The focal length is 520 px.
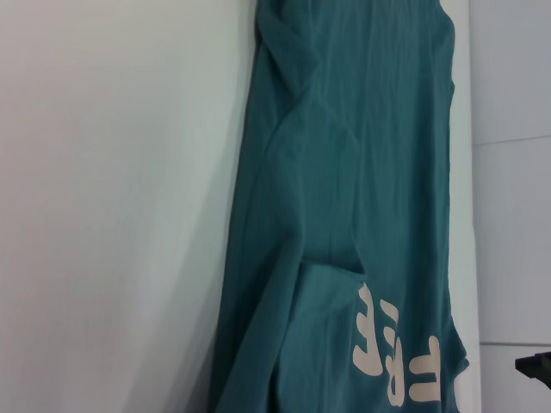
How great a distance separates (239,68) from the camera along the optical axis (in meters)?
0.212

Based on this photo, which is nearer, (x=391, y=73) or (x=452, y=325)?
(x=391, y=73)

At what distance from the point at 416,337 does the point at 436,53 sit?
1.177 ft

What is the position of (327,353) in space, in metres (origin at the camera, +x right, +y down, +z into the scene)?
(0.027, 0.068, 0.250)

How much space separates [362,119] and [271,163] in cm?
16.8

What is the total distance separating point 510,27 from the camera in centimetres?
109.2

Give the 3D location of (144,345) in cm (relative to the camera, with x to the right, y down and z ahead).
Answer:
(-3.5, 3.8, 14.8)

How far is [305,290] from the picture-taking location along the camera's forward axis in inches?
8.39

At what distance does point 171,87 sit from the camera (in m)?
0.170

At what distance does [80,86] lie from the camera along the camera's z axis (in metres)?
0.135

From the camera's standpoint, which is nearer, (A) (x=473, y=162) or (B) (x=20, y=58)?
(B) (x=20, y=58)

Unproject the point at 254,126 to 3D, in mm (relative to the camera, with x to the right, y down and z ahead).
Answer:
(-6, -33, 207)

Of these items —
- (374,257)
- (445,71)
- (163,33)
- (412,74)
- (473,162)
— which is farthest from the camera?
(473,162)

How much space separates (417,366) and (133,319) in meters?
0.307

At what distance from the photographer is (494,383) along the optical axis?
0.862 metres

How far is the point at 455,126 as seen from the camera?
0.808 meters

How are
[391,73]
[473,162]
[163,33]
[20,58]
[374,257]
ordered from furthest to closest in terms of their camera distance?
1. [473,162]
2. [391,73]
3. [374,257]
4. [163,33]
5. [20,58]

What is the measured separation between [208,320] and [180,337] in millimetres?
16

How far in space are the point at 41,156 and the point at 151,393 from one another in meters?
0.072

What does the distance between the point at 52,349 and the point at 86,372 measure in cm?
1.2

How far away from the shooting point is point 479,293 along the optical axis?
0.923 meters

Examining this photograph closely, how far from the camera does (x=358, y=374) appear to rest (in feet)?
0.972

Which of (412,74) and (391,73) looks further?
(412,74)
